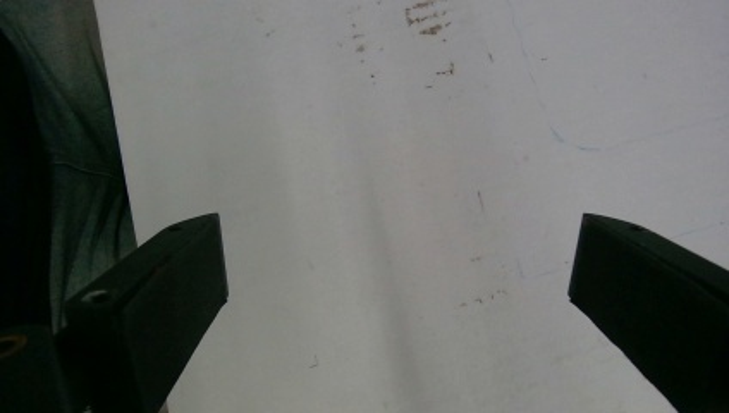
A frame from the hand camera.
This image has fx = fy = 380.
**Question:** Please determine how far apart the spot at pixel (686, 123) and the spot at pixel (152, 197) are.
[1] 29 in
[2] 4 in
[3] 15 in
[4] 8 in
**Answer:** [3]

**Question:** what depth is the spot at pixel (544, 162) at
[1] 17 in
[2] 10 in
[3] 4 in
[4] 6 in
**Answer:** [2]

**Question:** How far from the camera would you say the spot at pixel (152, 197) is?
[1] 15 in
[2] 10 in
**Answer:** [2]

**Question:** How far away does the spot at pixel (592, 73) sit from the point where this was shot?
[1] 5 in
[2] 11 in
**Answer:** [2]

